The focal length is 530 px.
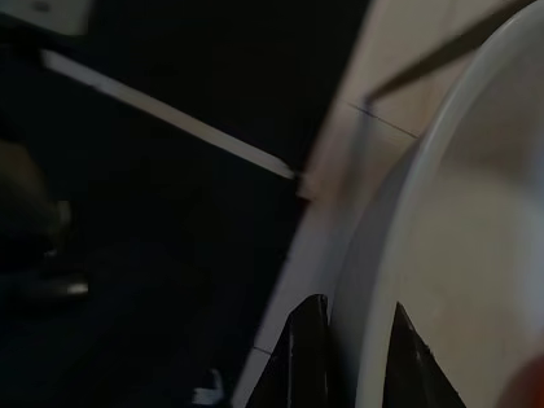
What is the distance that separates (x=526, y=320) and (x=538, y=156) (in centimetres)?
4.2

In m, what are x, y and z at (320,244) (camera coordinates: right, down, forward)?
(0.088, 0.073, 0.948)

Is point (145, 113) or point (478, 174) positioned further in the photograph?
point (145, 113)

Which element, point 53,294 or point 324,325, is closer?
point 324,325

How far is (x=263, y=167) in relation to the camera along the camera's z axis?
0.978 metres

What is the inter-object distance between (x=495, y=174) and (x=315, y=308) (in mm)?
66

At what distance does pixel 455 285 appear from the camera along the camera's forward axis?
0.396ft

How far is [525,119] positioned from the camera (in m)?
0.120

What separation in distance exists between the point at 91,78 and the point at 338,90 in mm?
468

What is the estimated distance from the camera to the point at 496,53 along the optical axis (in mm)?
78

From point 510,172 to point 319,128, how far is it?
88.7 centimetres

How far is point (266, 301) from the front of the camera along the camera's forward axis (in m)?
0.928

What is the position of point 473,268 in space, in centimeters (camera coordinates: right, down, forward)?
(4.9, 1.6, 12.4)

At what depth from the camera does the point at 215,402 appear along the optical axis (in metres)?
0.877

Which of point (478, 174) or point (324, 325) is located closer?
point (324, 325)

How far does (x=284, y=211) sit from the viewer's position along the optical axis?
97.6 centimetres

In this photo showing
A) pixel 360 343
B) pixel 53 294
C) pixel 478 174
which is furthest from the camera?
pixel 53 294

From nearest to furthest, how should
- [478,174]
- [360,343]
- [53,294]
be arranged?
[360,343], [478,174], [53,294]

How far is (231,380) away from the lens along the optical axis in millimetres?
889

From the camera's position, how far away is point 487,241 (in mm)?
127

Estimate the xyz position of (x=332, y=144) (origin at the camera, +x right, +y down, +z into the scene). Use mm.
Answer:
(115, -113, 995)
